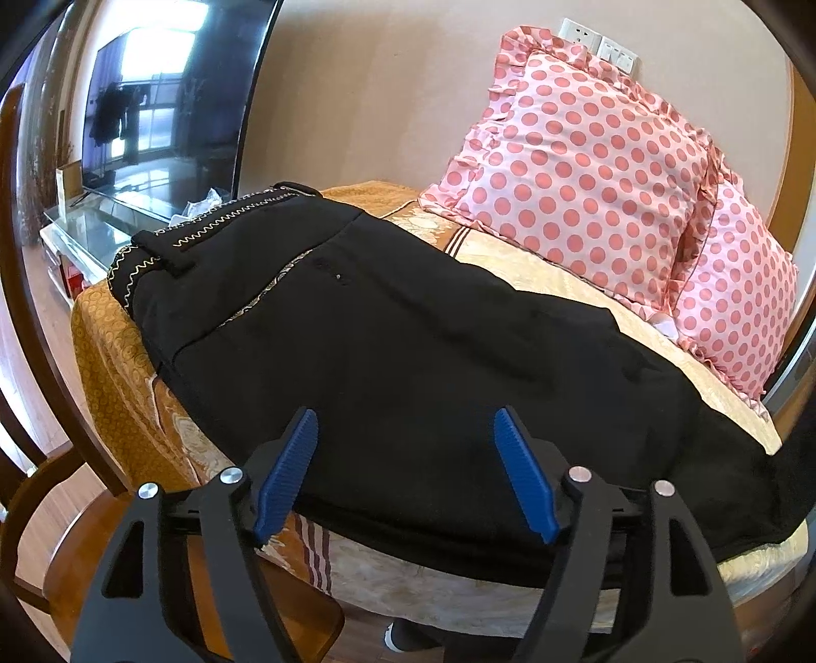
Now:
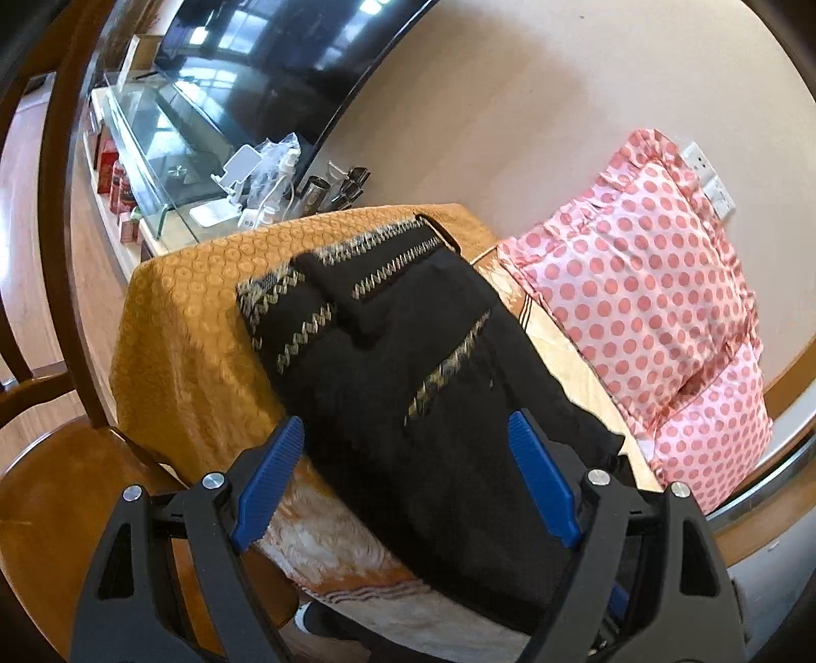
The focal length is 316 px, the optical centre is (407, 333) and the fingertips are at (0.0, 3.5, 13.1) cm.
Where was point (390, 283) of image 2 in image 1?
[217, 230]
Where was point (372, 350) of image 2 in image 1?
[186, 276]
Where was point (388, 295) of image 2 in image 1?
[213, 238]
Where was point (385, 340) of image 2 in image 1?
[200, 266]
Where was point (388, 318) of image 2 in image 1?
[203, 251]
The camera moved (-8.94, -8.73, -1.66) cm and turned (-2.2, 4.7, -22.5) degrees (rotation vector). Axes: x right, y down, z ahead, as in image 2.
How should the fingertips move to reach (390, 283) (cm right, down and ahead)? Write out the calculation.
In image 1: (217, 230)
Lens distortion: too large to triangulate
Estimated depth ≈ 16.9 cm
Right of the camera = (x - centre x) × depth / focal length = (390 - 407) × 16.9 / 316 = -0.9 cm
Down from the camera = (y - centre y) × depth / focal length = (283 - 333) × 16.9 / 316 = -2.7 cm
From the fingertips = (right, down, depth) - fingertips = (-0.9, -2.7, 16.9) - (0.0, 3.5, 13.1) = (-0.9, -6.2, 3.8) cm
If I closed now, would that point be between the fingertips? no
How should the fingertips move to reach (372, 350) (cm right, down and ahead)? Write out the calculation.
In image 1: (186, 276)
Lens distortion: too large to triangulate
Estimated depth ≈ 14.1 cm
Right of the camera = (x - centre x) × depth / focal length = (372 - 407) × 14.1 / 316 = -1.6 cm
Down from the camera = (y - centre y) × depth / focal length = (350 - 333) × 14.1 / 316 = 0.8 cm
From the fingertips = (right, down, depth) - fingertips = (-1.6, 0.8, 14.1) - (0.0, 3.5, 13.1) = (-1.6, -2.7, 1.0) cm
If I closed now, would that point be between the fingertips? no
